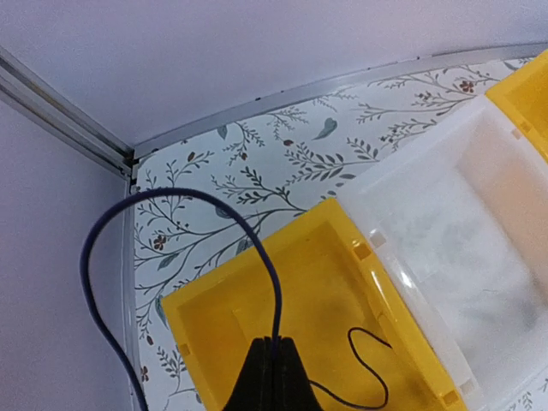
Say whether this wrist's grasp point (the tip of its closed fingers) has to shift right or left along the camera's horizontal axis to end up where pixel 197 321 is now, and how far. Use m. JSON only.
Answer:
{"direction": "left", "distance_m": 0.045}

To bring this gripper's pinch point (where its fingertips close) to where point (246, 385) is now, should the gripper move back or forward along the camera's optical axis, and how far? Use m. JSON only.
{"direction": "back", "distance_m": 0.029}

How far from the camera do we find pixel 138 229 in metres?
0.29

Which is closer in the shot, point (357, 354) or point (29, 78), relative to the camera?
point (357, 354)

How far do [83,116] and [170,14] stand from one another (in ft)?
0.54

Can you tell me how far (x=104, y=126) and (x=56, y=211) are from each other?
122mm

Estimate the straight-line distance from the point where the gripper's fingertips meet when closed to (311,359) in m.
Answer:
0.12

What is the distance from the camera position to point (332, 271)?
0.21 meters

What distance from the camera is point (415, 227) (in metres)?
0.20

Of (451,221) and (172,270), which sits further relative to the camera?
(172,270)

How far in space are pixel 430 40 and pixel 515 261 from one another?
9.29 inches

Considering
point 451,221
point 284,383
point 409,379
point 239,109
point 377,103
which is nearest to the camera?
point 284,383

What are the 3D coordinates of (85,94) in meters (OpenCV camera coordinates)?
(-0.201, -0.116, 0.258)

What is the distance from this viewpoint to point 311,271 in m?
0.21

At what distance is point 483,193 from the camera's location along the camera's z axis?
0.19 meters

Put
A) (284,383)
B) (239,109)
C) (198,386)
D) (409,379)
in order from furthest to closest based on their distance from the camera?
(239,109), (409,379), (198,386), (284,383)

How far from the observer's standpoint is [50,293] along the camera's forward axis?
0.22 m

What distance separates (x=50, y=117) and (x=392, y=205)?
1.141ft

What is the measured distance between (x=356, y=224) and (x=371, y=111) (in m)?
0.15

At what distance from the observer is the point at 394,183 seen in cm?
15.4

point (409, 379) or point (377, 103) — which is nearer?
point (409, 379)

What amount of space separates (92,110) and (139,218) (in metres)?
0.14

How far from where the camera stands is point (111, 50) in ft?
0.72

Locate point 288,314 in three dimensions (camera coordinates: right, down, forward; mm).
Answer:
(13, 85, 209)

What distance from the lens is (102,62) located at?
228 millimetres

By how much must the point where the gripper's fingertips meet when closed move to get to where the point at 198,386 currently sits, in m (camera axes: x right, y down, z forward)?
(-0.041, 0.051, 0.043)

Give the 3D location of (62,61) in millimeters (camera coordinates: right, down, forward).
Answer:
(-202, -136, 210)
